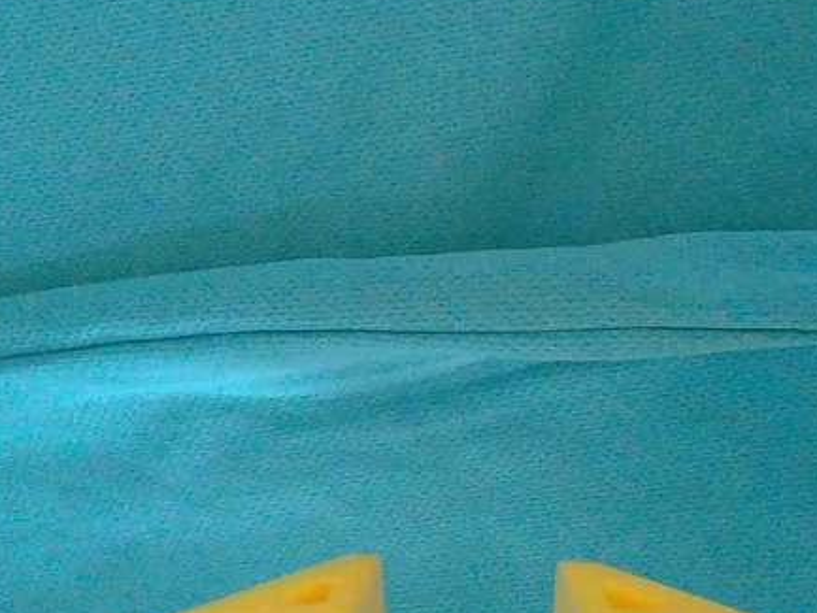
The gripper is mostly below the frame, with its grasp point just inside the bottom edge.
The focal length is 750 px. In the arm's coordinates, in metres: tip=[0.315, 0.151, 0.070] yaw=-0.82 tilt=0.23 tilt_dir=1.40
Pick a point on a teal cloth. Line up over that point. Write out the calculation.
Teal cloth: at (466, 419)
Spot straight below the gripper: (512, 419)
Error right in the image ≈ -0.009 m
Error up in the image ≈ -0.001 m
Image right, in the arm's axes = (cos(yaw), sin(yaw)) = (cos(-0.82), sin(-0.82)) = (0.682, -0.731)
Image up, in the arm's axes = (-sin(yaw), cos(yaw)) = (0.731, 0.682)
Move = error right · image right + error up · image up = -0.009 · (0.682, -0.731) + (-0.001) · (0.731, 0.682) = (-0.007, 0.006) m
Target = tip + move = (0.315, 0.151) + (-0.007, 0.006) = (0.308, 0.157) m
Distance to move = √((-0.007)² + 0.006²) = 0.009 m
Lined up already (within 0.02 m)? 0.009 < 0.02, so yes
